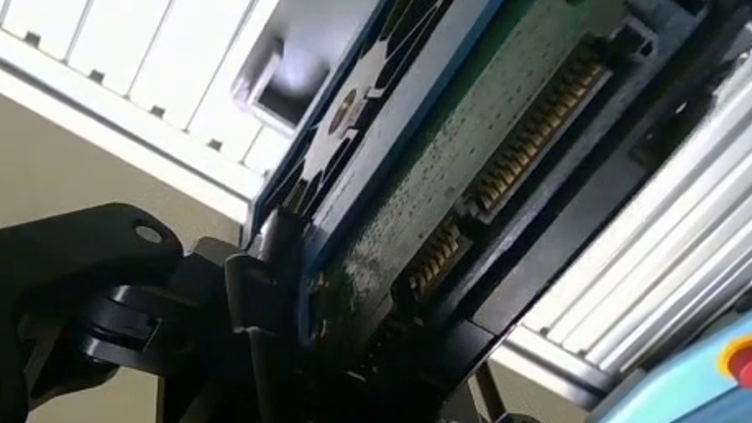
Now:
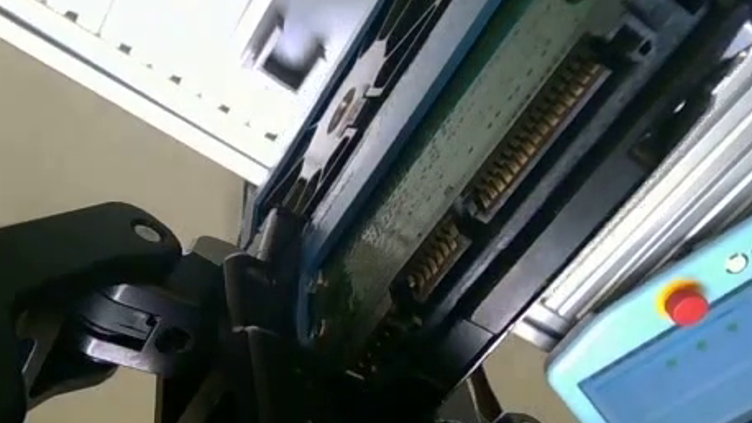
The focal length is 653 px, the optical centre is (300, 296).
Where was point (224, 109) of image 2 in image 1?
[214, 144]
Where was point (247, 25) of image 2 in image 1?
[239, 48]
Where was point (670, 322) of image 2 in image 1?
[733, 382]
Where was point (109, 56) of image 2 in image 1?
[77, 86]
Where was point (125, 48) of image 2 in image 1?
[97, 76]
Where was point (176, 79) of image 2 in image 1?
[158, 111]
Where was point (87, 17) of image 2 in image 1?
[51, 40]
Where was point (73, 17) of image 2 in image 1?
[33, 40]
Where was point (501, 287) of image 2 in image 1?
moved
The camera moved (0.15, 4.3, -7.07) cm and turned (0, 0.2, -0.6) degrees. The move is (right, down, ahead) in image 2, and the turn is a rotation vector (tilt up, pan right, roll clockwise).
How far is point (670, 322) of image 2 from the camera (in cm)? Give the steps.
Match in image 1: (733, 382)
Lens distortion: small
Corrected for the turn = (733, 382) rotated by (0, -0.2, 0.6) degrees = (729, 386)
Shift in y = 386 - 322 = 64 px
Pixels from centre = 386 - 296 = 90 px
Depth = (focal length · move down - pixels from centre · move ahead) / shift = (653 · 4.3 - 90 · (-7.07)) / 64 = (2807.9 - (-636.3)) / 64 = 3444.2 / 64 = 53.8 cm
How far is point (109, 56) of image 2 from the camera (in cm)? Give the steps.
Match in image 1: (77, 86)
Lens distortion: small
Corrected for the turn = (77, 86) rotated by (0, -0.2, 0.6) degrees = (77, 83)
Shift in x = 77 - 109 = -32 px
Pixels from centre = 77 - 300 = -223 px
Depth = (focal length · move right - pixels from centre · move ahead) / shift = (653 · 0.15 - (-223) · (-7.07)) / (-32) = (97.95 - 1576.61) / (-32) = -1478.66 / (-32) = 46.2 cm
